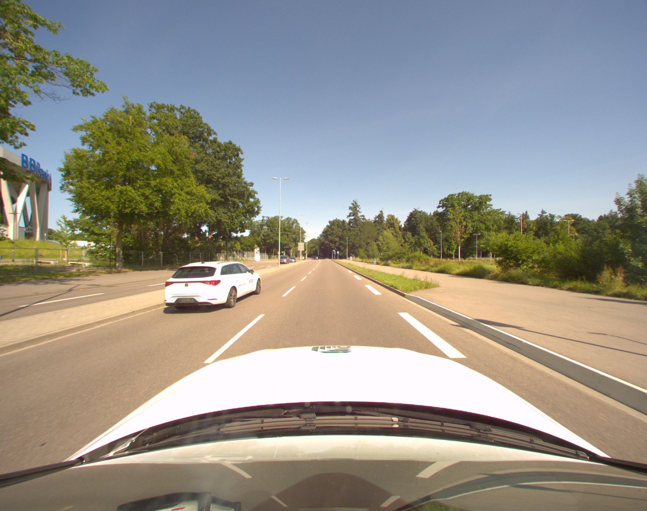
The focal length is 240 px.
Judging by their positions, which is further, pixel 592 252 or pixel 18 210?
pixel 18 210

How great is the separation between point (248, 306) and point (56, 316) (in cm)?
484

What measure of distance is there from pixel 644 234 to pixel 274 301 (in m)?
13.6

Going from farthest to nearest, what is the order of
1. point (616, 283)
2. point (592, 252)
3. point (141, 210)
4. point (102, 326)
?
point (141, 210), point (592, 252), point (616, 283), point (102, 326)

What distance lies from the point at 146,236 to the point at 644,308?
146 ft

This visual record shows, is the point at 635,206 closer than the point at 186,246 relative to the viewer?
Yes

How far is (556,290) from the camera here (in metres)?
9.64

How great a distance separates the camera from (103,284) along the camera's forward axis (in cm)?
1541

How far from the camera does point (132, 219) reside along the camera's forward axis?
70.1ft

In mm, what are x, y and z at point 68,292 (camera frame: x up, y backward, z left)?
(-2013, -13003, 13936)

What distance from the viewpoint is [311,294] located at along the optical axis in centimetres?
979

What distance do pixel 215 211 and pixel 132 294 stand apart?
22443 millimetres

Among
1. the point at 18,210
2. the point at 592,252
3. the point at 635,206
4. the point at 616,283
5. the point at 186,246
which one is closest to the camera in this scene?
the point at 616,283

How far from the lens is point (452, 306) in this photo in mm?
6197

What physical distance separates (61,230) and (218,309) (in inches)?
1712

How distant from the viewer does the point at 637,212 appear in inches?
365

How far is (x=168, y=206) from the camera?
23973mm

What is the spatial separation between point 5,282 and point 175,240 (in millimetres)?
22241

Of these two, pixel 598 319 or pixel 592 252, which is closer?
pixel 598 319

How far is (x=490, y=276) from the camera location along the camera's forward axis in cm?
1446

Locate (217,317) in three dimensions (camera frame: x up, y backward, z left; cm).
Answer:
(-162, -624, 285)

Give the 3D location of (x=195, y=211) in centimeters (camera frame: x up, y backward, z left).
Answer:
(416, -2400, 1316)

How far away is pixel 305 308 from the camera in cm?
716
